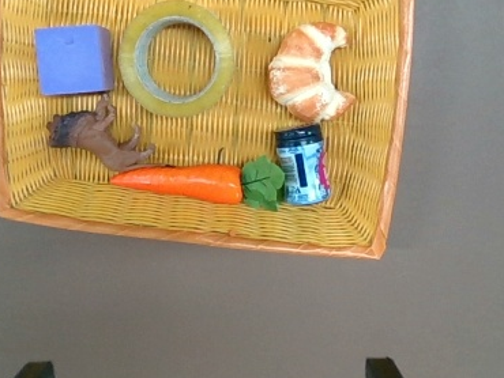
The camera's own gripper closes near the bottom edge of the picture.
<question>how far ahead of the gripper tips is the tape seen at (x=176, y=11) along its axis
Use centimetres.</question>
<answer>36.2</answer>
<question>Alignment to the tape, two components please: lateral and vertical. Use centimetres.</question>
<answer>left 5.3, then up 17.7</answer>
